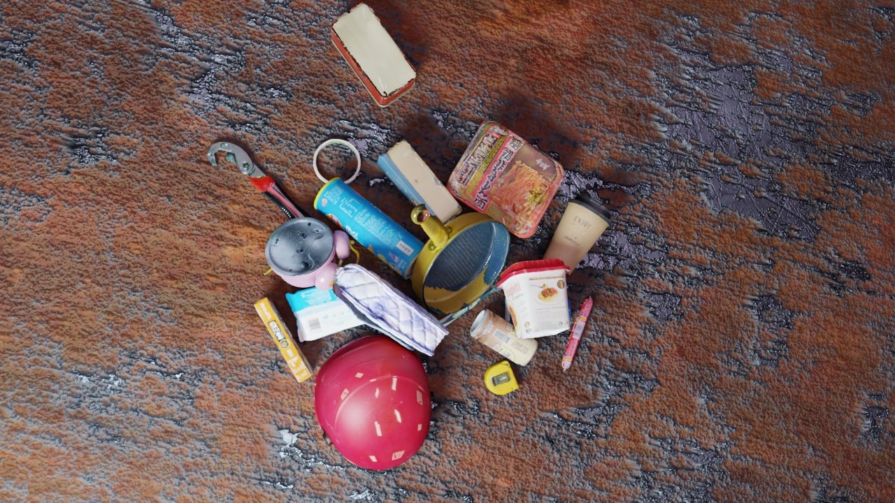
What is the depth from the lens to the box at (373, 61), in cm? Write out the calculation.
Opposite edges: (344, 13), (402, 94)
Real size parallel to the image plane ≈ 18.2 cm
Apparent size = √((402 - 344)² + (94 - 13)²) = 100 px
Focal length ≈ 640 px
Depth = focal length · real size / apparent size = 640 · 18.2 / 100 = 116.5 cm
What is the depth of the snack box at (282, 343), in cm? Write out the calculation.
Opposite edges: (260, 299), (306, 379)
Real size parallel to the image plane ≈ 15.9 cm
Apparent size = √((306 - 260)² + (379 - 299)²) = 92 px
Depth = focal length · real size / apparent size = 640 · 15.9 / 92 = 110.6 cm
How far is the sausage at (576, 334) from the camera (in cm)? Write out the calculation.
Opposite edges: (590, 297), (563, 371)
Real size parallel to the image plane ≈ 15.0 cm
Apparent size = √((590 - 563)² + (371 - 297)²) = 79 px
Depth = focal length · real size / apparent size = 640 · 15.0 / 79 = 121.5 cm
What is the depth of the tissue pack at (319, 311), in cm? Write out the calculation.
Opposite edges: (299, 340), (363, 321)
Real size parallel to the image plane ≈ 11.7 cm
Apparent size = √((363 - 299)² + (340 - 321)²) = 67 px
Depth = focal length · real size / apparent size = 640 · 11.7 / 67 = 111.8 cm
